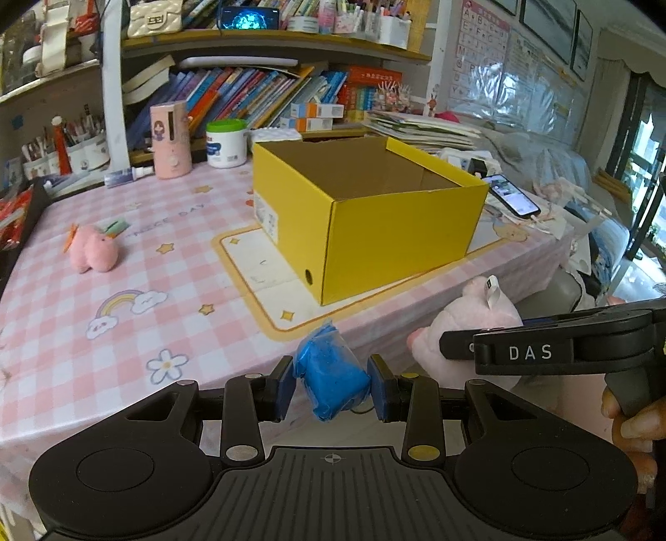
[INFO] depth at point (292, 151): 41.6 centimetres
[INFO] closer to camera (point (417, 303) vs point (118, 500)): point (118, 500)
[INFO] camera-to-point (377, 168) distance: 51.4 centimetres
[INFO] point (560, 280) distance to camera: 74.6 centimetres
